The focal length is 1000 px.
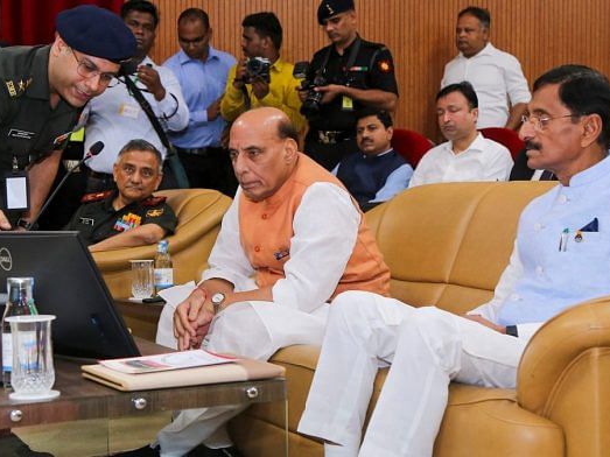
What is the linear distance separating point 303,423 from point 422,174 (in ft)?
9.76

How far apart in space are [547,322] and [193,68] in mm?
3882

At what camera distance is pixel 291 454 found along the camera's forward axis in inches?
105

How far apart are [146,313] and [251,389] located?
76.6 inches

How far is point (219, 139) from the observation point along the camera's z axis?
5.51 metres

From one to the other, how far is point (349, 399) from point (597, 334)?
0.59m

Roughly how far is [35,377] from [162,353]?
0.43 metres

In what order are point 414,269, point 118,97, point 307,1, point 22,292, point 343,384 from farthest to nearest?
point 307,1
point 118,97
point 414,269
point 343,384
point 22,292

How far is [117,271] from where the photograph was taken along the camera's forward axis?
420 centimetres

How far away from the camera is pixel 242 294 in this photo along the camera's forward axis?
3024 mm

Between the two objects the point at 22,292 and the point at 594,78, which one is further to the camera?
the point at 594,78

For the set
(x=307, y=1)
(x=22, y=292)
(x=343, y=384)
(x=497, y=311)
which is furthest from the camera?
(x=307, y=1)

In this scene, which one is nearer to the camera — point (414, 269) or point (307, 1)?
point (414, 269)

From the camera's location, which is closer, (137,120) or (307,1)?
(137,120)

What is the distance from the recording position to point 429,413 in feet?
6.88

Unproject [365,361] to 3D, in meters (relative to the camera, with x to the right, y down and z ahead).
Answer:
(0.14, 0.31, 2.30)

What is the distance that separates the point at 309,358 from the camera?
2.62 metres

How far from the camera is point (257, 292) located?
3035mm

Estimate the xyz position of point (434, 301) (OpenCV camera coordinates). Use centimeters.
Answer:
(42, 24, 325)

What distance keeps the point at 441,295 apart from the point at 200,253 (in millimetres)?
1533

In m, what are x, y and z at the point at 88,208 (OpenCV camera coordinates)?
(-1.02, -0.10, 4.70)

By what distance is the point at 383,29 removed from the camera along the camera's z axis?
22.7ft

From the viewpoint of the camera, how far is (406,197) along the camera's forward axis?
366cm
